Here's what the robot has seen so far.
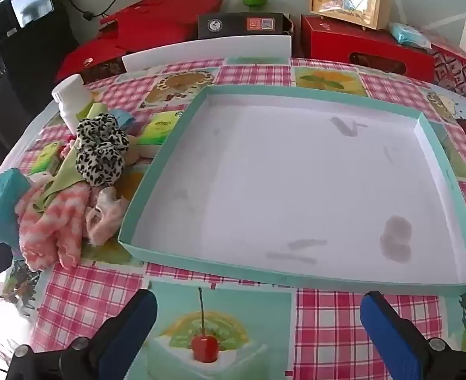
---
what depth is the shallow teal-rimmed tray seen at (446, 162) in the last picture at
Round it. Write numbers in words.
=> Eighteen centimetres
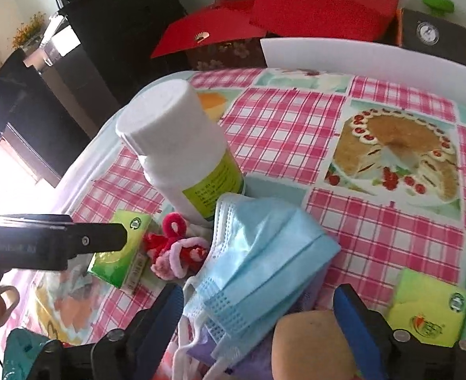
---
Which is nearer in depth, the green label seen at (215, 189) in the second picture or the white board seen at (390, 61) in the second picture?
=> The green label
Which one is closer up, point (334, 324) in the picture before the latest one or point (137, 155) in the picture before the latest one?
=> Point (334, 324) in the picture before the latest one
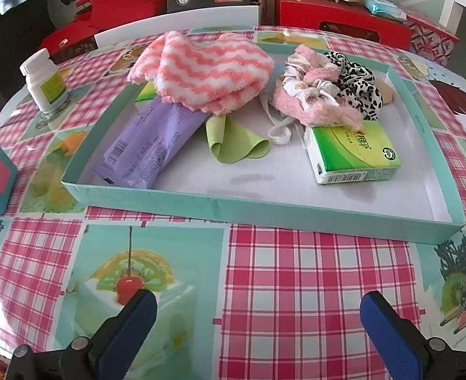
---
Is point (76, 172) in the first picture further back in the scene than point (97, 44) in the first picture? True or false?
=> False
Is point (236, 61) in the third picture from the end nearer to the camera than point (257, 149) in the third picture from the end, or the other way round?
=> Point (257, 149) in the third picture from the end
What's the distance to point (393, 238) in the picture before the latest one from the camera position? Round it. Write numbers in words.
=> Thirteen centimetres
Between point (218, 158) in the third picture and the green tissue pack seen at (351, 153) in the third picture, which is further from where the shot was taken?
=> Point (218, 158) in the third picture
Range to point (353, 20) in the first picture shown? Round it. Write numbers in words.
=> Forty-six centimetres
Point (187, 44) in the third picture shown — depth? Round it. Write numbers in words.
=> Seventeen centimetres
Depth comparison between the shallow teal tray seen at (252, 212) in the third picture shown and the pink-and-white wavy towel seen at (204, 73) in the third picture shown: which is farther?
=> The pink-and-white wavy towel
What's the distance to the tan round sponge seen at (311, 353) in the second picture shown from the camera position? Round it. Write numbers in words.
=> Nine centimetres
